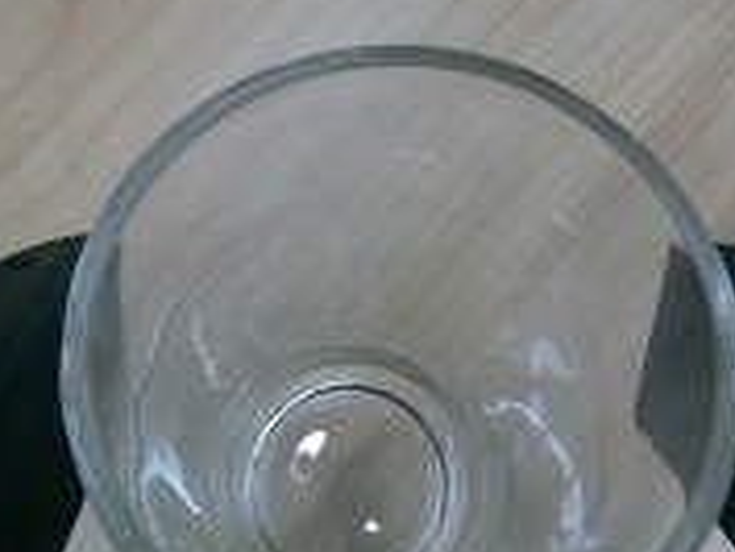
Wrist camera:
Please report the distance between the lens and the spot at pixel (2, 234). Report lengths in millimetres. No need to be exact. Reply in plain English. About 247 millimeters.
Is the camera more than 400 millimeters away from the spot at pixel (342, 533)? no
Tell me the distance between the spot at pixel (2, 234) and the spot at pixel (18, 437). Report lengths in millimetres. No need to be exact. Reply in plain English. The distance is about 186 millimeters.
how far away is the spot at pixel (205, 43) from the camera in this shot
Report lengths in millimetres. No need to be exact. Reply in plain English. Depth: 273 millimeters.
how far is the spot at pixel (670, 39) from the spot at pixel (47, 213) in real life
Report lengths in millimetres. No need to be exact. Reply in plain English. My estimate is 191 millimeters.
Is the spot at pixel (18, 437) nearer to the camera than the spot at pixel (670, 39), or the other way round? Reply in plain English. That's the spot at pixel (18, 437).
